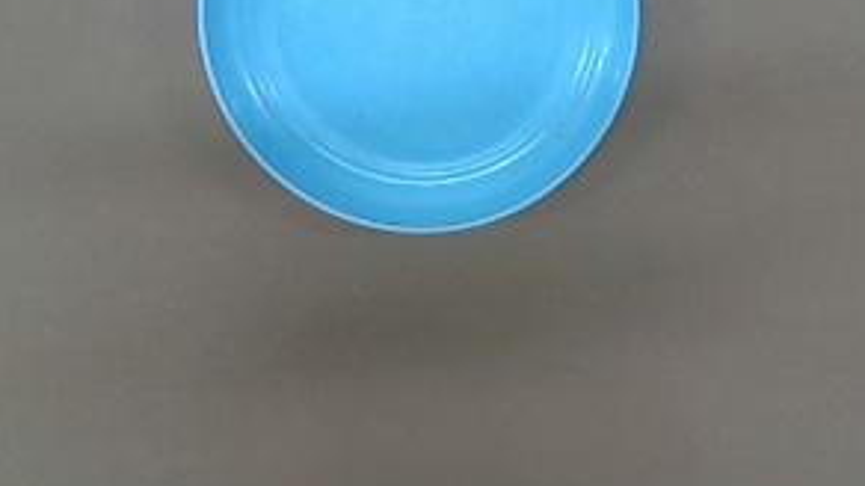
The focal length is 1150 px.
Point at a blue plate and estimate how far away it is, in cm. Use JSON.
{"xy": [422, 13], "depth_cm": 53.0}
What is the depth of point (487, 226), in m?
0.568
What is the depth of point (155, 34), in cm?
53.8
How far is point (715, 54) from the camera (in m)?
0.546
